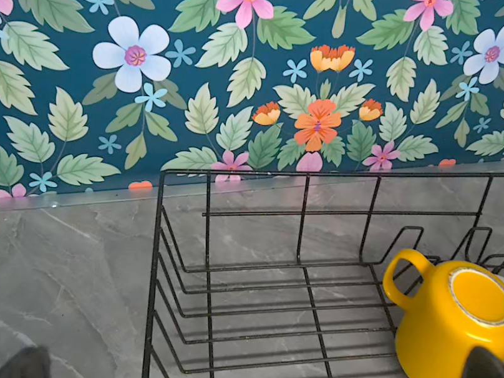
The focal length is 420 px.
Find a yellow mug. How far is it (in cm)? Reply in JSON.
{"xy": [465, 311], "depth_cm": 33.6}
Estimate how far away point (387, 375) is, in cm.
42.1
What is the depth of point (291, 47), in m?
0.531
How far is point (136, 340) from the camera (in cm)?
41.8
